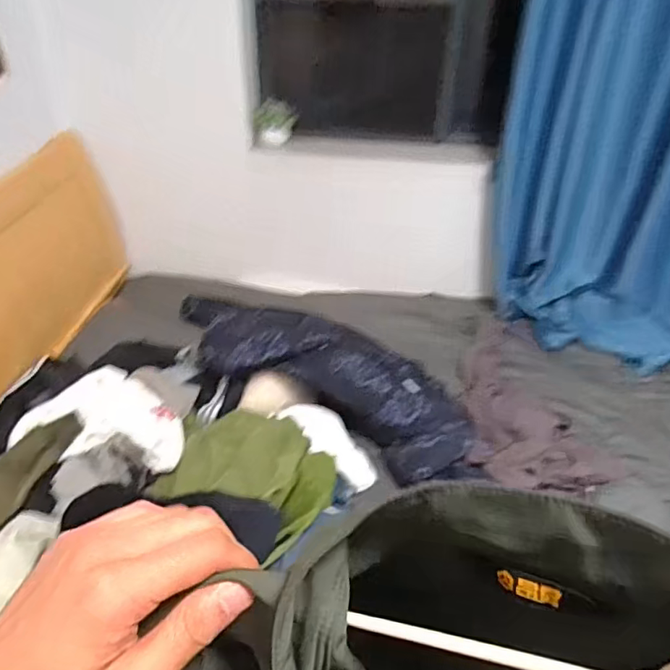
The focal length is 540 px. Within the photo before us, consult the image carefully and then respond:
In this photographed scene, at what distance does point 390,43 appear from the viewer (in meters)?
1.799

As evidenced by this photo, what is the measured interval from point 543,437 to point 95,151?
163.4 centimetres

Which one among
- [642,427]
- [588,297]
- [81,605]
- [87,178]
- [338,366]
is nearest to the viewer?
[81,605]

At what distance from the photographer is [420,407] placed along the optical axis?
1357 mm

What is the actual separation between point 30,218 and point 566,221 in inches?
59.88

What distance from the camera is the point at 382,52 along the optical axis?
1.824m

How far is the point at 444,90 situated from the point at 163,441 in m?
1.432

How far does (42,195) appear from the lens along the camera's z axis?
1484 mm

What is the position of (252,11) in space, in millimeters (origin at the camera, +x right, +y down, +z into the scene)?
(-255, -994, 1668)

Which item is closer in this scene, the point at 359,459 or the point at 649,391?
the point at 359,459

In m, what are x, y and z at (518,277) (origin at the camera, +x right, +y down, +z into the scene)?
(0.606, -0.190, 1.791)

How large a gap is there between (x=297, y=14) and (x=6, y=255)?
3.888ft

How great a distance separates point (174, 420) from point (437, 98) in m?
1.356

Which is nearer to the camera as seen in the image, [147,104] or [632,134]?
[632,134]

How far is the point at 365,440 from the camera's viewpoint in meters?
1.360

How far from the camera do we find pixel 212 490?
3.660 feet

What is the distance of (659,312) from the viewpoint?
1.823m

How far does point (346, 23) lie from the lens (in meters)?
1.791

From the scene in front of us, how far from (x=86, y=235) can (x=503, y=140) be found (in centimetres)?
128.5

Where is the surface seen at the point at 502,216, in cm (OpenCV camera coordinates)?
(53.7, -37.9, 173.9)

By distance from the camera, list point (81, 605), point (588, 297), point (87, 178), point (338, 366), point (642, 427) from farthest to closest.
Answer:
1. point (588, 297)
2. point (87, 178)
3. point (642, 427)
4. point (338, 366)
5. point (81, 605)

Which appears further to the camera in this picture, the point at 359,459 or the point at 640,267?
the point at 640,267

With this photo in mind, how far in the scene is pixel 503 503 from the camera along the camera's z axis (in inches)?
8.33
